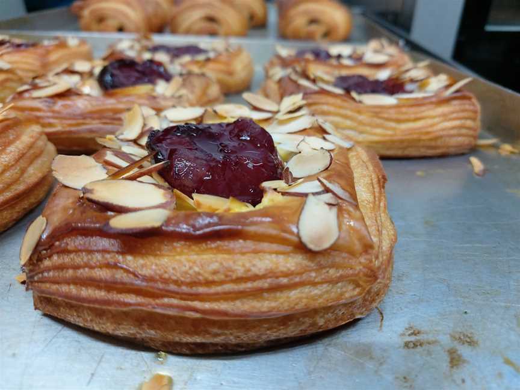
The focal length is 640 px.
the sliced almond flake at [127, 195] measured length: 22 mm.
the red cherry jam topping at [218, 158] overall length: 36 mm.
